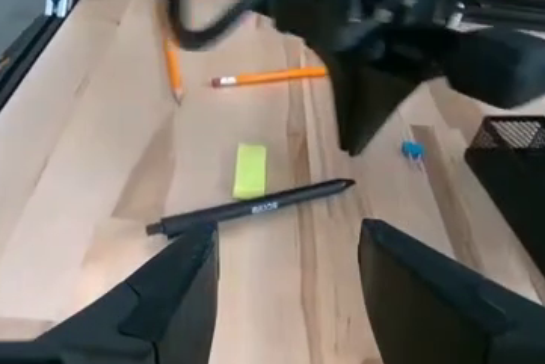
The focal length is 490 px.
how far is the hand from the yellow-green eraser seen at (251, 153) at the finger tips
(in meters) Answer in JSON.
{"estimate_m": 0.240}
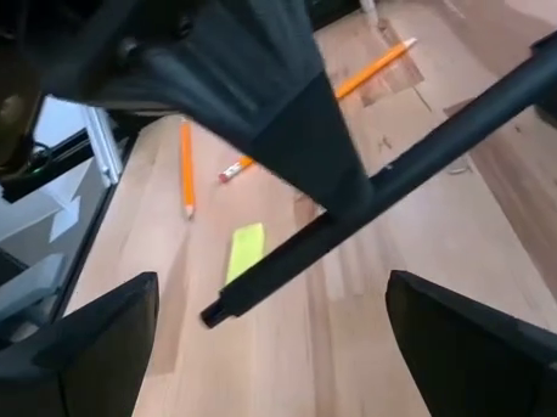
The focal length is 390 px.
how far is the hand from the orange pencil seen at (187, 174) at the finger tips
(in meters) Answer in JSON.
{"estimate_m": 0.259}
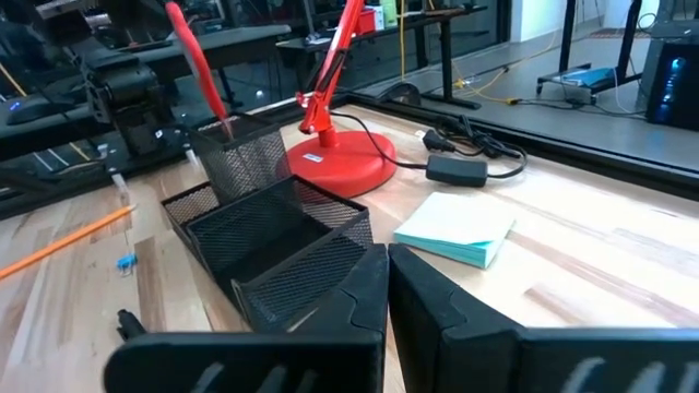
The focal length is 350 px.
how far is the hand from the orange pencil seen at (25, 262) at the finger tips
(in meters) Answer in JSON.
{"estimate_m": 0.437}
